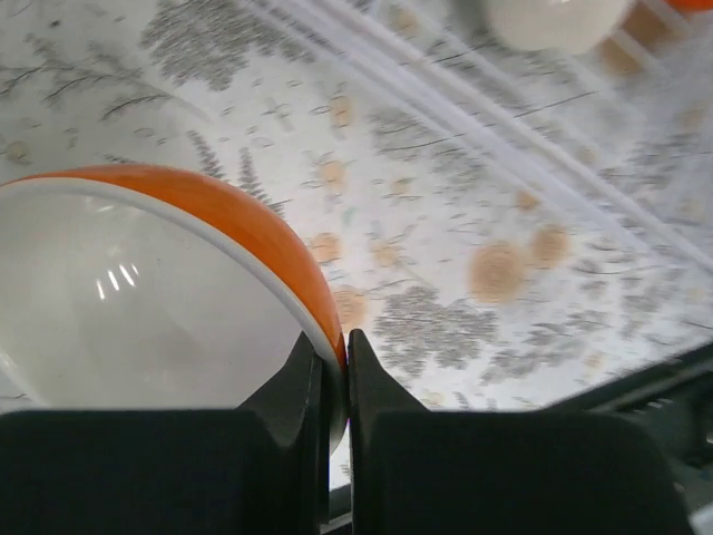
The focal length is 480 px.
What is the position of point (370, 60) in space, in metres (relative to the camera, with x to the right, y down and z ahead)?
(0.008, -0.115, 0.268)

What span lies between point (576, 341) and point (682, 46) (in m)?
0.213

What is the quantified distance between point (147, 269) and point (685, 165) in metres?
0.366

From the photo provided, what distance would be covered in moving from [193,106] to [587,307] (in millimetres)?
289

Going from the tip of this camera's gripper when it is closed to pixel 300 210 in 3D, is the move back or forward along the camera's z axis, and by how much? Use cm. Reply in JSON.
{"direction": "forward", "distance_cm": 12.2}

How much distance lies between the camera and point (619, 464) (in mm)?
31

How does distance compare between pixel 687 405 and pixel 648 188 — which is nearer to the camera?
pixel 648 188

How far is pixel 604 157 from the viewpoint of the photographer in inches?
12.77

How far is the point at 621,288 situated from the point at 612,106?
0.415ft

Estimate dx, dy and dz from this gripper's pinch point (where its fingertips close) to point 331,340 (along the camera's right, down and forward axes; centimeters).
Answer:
(0.0, -0.3, -3.3)

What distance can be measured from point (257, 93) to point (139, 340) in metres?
0.151

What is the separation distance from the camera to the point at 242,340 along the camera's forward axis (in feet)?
0.533

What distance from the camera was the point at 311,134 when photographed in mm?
266

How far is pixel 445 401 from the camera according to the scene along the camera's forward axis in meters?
0.321

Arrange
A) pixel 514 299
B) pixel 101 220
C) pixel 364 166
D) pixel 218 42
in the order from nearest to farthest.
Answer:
1. pixel 101 220
2. pixel 218 42
3. pixel 364 166
4. pixel 514 299

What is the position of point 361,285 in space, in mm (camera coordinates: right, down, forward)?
(3, 11, 289)

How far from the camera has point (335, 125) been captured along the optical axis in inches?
10.58

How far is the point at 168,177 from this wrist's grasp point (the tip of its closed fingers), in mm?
66

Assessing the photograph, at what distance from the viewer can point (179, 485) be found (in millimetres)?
30

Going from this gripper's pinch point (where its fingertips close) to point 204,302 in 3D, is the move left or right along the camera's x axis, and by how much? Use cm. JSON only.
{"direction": "left", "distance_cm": 4.6}

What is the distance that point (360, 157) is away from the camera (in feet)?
0.905

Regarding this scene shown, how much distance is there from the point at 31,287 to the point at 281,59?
172 millimetres

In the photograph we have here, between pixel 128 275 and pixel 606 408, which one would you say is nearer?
pixel 128 275

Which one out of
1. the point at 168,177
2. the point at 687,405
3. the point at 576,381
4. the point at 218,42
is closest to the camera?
the point at 168,177

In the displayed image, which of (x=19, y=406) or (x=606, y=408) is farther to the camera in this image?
(x=606, y=408)

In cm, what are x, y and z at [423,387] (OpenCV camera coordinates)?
(4.4, 7.8, 31.4)

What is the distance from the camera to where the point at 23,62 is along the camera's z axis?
0.221 meters
